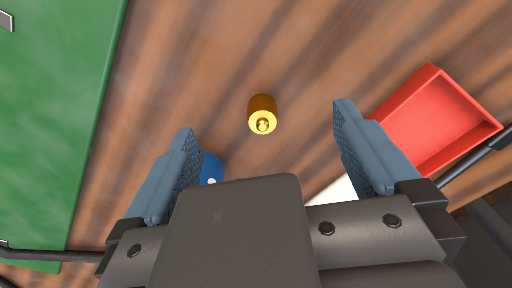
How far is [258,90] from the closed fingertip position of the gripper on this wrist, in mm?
46

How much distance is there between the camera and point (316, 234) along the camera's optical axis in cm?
6.4

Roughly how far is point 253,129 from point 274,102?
2.9 cm

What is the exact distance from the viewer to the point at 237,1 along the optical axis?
0.493 feet

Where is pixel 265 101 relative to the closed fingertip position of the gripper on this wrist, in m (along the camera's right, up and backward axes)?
(0.003, 0.024, -0.020)

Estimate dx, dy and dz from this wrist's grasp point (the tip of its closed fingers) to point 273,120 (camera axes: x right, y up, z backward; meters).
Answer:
(0.009, 0.009, -0.017)

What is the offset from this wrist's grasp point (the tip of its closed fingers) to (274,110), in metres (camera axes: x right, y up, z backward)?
(0.009, 0.017, -0.018)

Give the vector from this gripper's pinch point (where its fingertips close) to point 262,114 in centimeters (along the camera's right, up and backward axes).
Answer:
(0.0, 1.3, -1.4)

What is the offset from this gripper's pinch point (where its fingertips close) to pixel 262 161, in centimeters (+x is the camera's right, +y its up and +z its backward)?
(0.2, -2.7, -7.7)

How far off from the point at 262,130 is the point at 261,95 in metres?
0.032

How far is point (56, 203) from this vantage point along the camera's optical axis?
26.7cm

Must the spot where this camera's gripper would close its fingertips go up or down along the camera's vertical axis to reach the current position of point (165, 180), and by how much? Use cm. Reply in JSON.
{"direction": "down", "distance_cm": 2.8}

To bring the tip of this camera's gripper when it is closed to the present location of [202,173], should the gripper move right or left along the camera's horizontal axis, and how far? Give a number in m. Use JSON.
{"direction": "left", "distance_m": 0.052}

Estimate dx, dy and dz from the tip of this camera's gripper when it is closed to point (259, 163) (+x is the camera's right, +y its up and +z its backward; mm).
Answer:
(-1, -30, -79)

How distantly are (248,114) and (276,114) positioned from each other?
2.2 centimetres

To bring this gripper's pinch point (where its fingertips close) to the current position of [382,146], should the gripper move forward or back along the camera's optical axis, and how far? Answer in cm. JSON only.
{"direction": "back", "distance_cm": 5.8}

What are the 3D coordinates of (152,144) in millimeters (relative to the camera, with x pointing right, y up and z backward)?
(-102, 0, -223)

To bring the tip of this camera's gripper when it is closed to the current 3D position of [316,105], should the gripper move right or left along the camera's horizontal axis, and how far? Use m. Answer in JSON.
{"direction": "right", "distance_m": 0.047}

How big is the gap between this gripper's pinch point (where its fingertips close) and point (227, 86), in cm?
5.5

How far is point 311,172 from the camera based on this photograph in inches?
9.60
